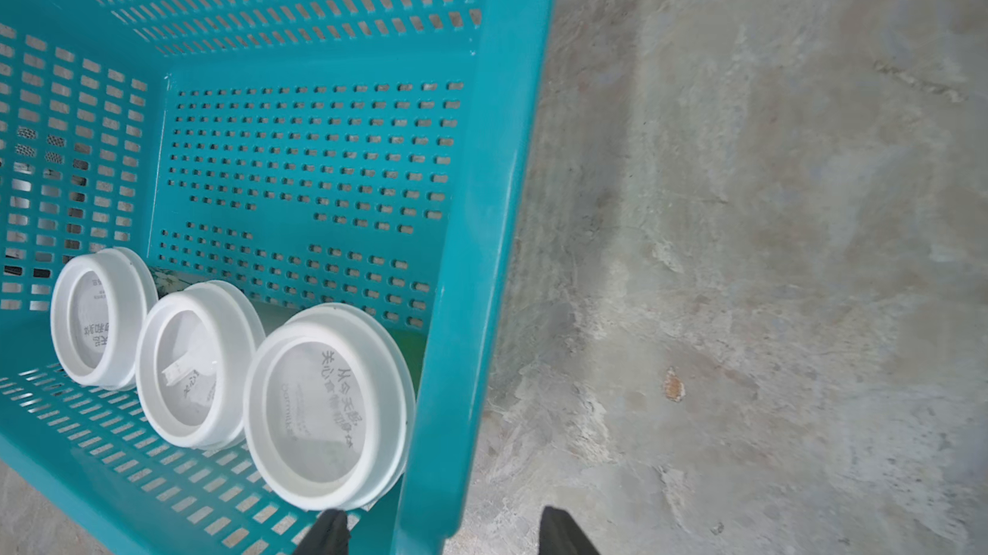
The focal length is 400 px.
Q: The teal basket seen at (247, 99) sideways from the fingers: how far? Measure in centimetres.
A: 14.0 centimetres left
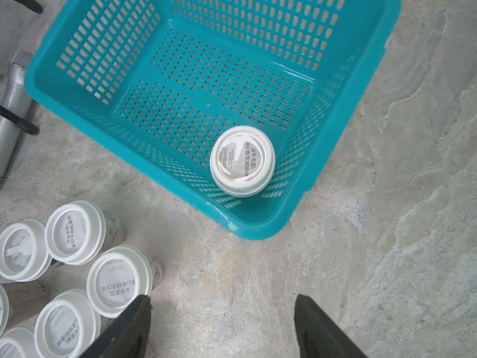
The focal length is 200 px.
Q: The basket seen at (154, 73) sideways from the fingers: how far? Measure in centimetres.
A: 12.2 centimetres left
